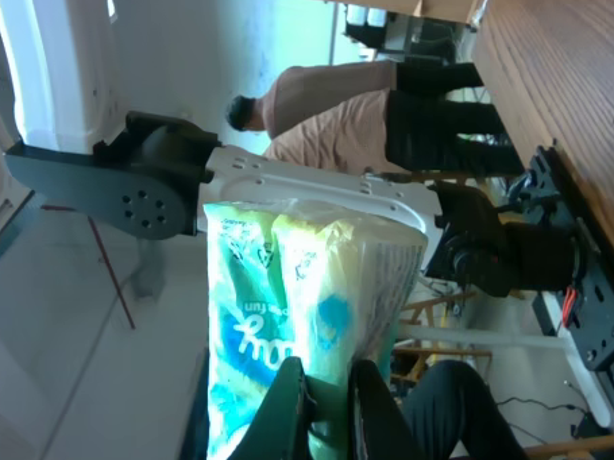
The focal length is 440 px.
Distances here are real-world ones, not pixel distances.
Euclidean distance the point at column 147, row 398 to the point at column 203, row 201 = 131.5 in
estimated 3D distance, the point at column 356, row 325 to the point at column 116, row 240 = 153.3 in
the point at column 116, row 240 to the point at column 356, row 325 depth separation = 140.8 in
the point at column 147, row 398 depth value = 128.0 in
the point at column 509, row 165 ↔ the point at column 452, row 219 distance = 38.1 in
